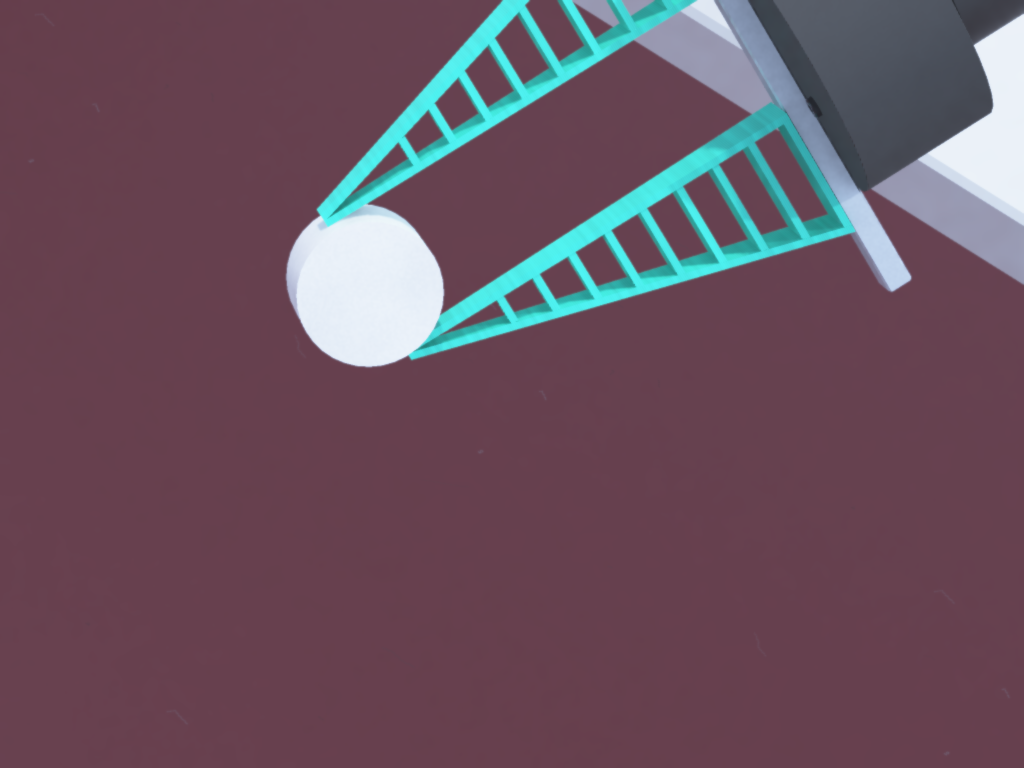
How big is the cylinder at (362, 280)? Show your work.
Real size ≈ 3.3 cm
Edges: (334, 223), (401, 357)
Size in pixels = √((401 − 334)² + (357 − 223)²) = 150 px
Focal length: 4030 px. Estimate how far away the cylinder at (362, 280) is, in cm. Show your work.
Distance from the camera = focal length × real size / size in pixels = 4030 × 3.3 / 150 = 88.7 cm
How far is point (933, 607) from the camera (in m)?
1.694
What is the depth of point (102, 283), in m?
1.708
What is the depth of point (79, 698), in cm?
162.8
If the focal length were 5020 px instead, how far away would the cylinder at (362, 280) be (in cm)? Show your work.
Distance from the camera = focal length × real size / size in pixels = 5020 × 3.3 / 150 = 110.4 cm
